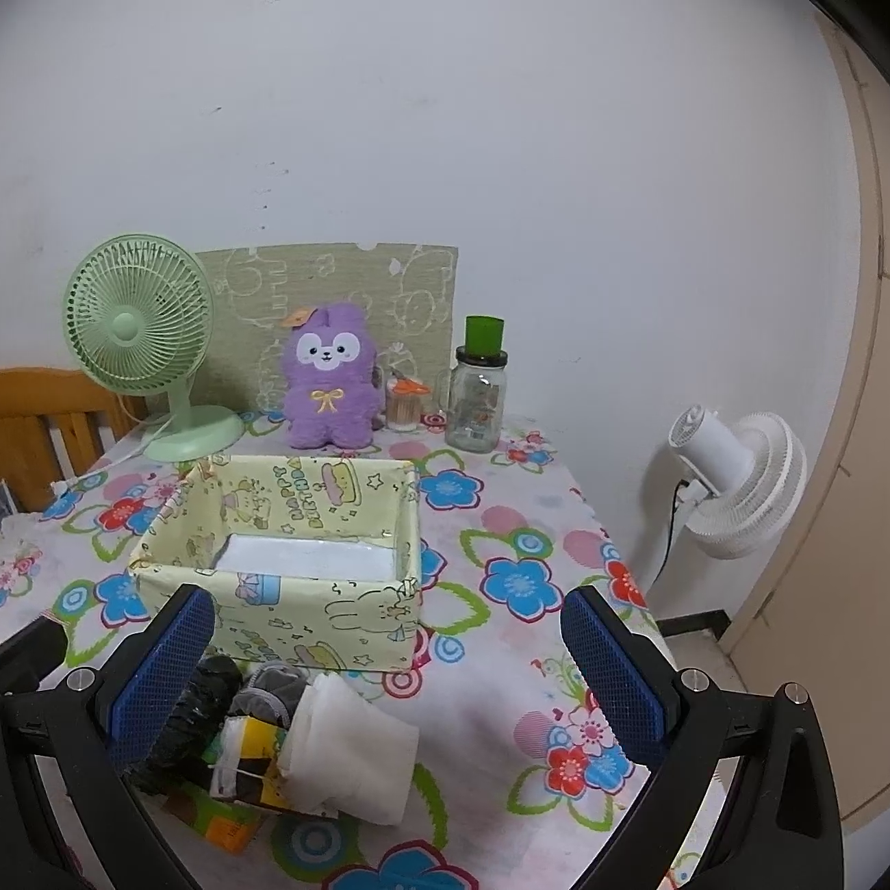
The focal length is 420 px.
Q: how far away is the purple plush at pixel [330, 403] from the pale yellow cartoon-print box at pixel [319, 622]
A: 372 mm
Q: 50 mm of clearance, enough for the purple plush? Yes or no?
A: no
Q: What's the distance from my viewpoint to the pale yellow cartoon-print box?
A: 250 mm
